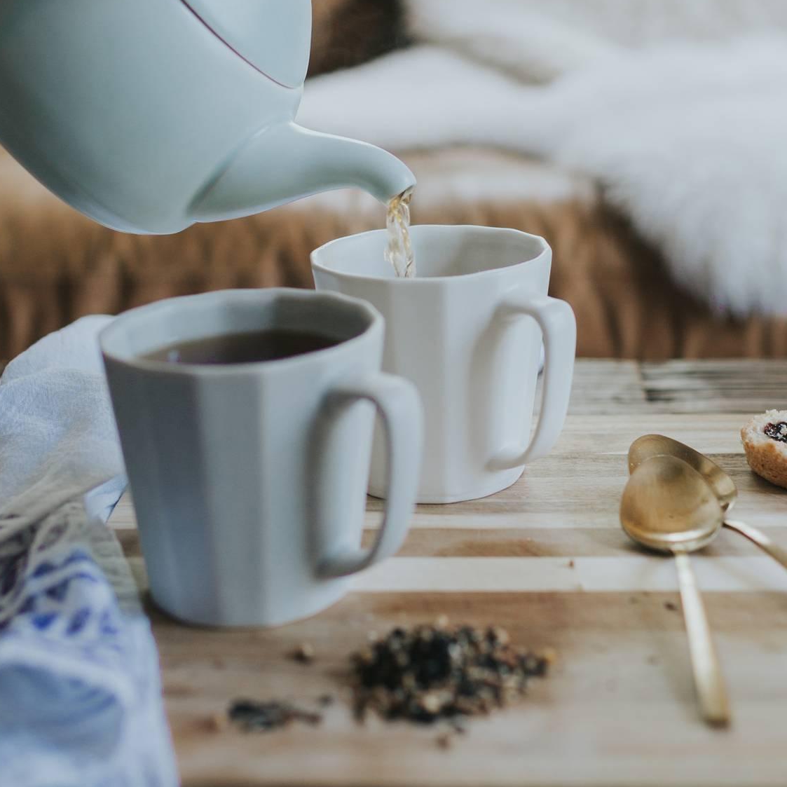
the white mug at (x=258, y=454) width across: 0.112 metres
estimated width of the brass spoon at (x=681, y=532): 0.030 metres
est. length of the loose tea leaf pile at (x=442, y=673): 0.063 metres
